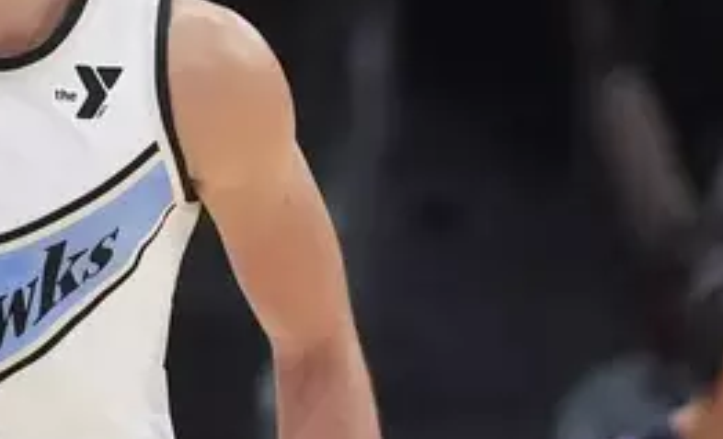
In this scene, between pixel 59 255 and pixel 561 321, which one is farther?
pixel 561 321

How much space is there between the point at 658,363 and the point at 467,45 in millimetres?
3543

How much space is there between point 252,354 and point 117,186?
1186 cm

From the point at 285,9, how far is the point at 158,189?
13.2 metres

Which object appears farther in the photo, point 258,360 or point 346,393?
point 258,360

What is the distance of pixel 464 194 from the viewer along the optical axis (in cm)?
2211

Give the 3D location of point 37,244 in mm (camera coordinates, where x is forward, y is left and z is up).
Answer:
(8532, 392, -30)

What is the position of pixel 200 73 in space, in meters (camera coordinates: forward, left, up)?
(8.69, 0.20, 0.18)

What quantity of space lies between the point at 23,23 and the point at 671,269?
11.1m

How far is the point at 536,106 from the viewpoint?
22336mm

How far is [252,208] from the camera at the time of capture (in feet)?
28.9

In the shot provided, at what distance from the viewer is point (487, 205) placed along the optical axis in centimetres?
2212

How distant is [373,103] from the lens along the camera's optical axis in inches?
853

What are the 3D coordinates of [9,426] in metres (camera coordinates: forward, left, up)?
(8.53, 0.42, -0.25)

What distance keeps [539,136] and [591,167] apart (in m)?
0.37

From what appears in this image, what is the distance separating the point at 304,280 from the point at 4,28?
529mm

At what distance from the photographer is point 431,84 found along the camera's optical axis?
2239cm

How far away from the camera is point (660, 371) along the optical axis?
1898cm

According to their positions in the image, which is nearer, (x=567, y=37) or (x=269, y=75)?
(x=269, y=75)

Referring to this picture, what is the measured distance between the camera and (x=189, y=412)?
2006 centimetres

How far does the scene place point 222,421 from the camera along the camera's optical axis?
20036 mm
